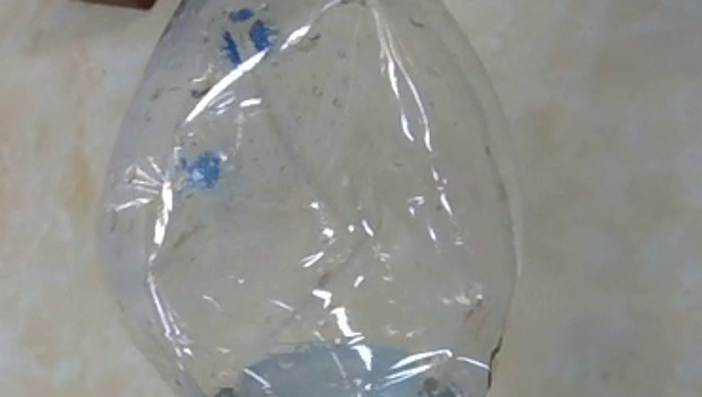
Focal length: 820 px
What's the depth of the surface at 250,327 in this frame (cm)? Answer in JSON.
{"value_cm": 8.8}
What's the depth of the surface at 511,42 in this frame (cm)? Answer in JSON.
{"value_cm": 35.4}
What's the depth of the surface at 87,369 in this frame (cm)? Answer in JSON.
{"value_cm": 43.8}
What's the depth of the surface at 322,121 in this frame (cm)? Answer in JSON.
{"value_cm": 9.3}
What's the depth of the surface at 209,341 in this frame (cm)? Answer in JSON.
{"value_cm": 8.8}
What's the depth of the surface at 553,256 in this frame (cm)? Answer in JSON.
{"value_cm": 31.2}
